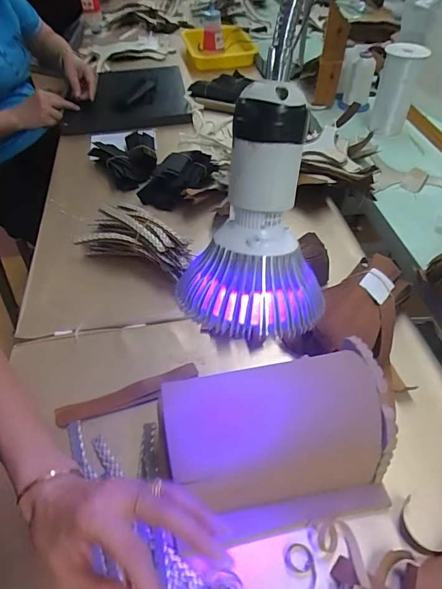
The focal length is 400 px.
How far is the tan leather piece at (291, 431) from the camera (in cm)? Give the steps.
Endpoints: (169, 468), (394, 417)
Real size ≈ 21.9 cm
Size in the image = √((394 − 169)² + (468 − 417)²) = 231 px
Depth = focal length × real size ÷ size in the image = 400 × 21.9 ÷ 231 = 37.9 cm
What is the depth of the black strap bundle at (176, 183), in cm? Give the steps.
Endpoints: (141, 202), (209, 155)
Real size ≈ 15.5 cm
Size in the image = √((209 − 141)² + (202 − 155)²) = 83 px
Depth = focal length × real size ÷ size in the image = 400 × 15.5 ÷ 83 = 74.7 cm
